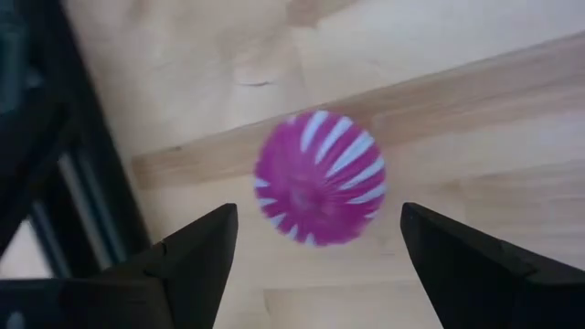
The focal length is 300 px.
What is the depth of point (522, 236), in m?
0.124
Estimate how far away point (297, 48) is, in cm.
13.3
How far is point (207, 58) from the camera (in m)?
0.148
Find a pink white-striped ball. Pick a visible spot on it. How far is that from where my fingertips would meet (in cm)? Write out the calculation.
Where the fingertips would meet: pixel (322, 219), depth: about 11.0 cm
Pink white-striped ball: pixel (320, 186), depth: about 10.2 cm
Forward = object depth - fingertip depth = 10.2 - 11.0 = -0.8 cm
Right of the fingertips: about -0.1 cm
Down from the fingertips: about -1.2 cm
Distance = sqrt(forward^2 + right^2 + down^2) = sqrt((-0.8)^2 + (-0.1)^2 + (-1.2)^2) = 1.4 cm
